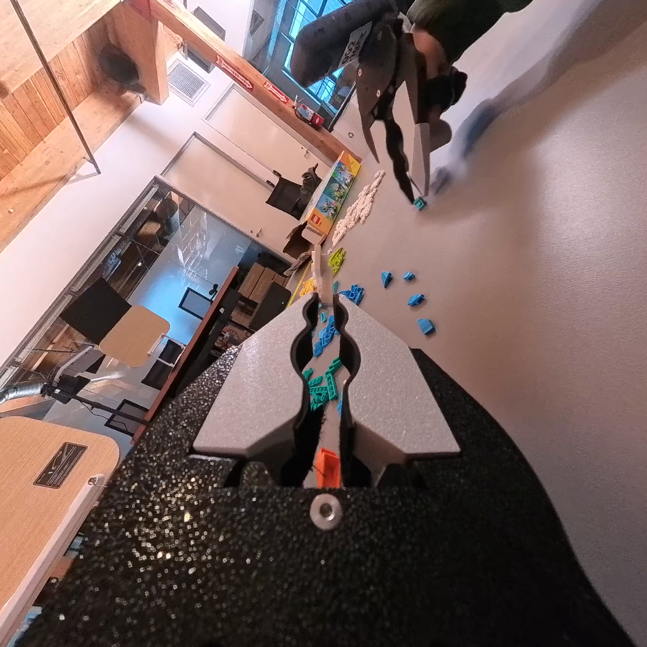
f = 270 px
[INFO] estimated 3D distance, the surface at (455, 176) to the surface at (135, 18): 4.68 m
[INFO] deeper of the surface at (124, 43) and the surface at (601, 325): the surface at (124, 43)
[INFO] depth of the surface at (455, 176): 0.27 m
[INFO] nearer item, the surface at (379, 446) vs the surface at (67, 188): the surface at (379, 446)
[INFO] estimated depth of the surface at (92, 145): 3.38 m
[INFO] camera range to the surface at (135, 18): 2.94 m
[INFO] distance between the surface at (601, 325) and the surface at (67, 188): 4.80 m
